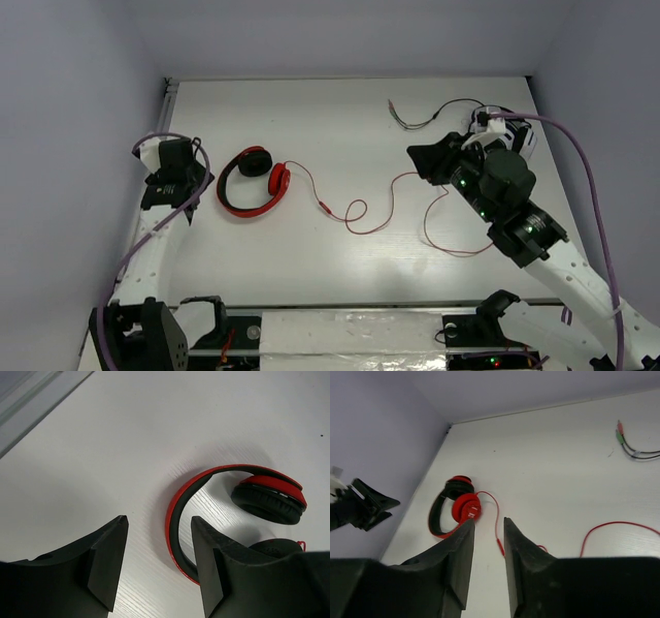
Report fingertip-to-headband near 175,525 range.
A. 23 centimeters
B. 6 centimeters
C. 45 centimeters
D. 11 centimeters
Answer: D
